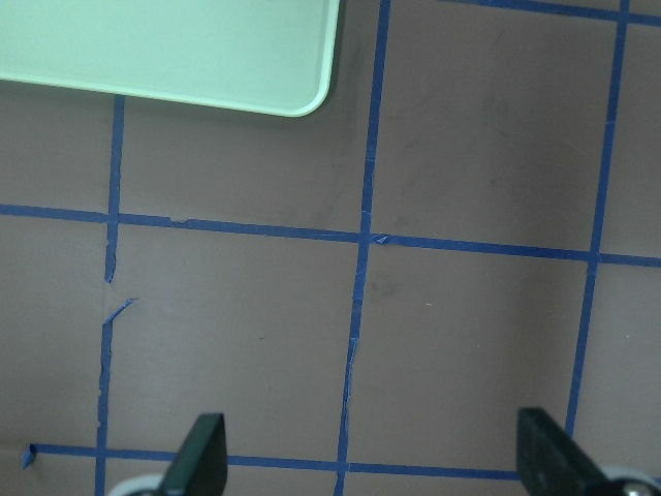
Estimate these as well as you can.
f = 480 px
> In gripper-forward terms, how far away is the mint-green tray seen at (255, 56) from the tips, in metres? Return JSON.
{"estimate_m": 0.311}
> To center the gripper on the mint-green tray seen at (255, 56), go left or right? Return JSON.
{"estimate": "left"}
